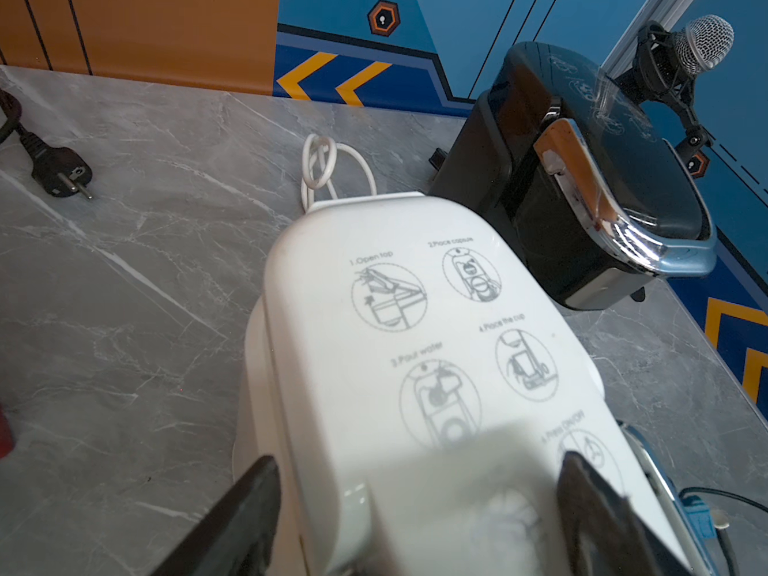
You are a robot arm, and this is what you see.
> In this wrist-cam shot, is the black machine near (x=561, y=164) on the left or the right side of the fingers?
right
> How far should I advance the hand so its fingertips are level with the black machine near (x=561, y=164)? No need to be exact. Spell it out.
seventeen centimetres
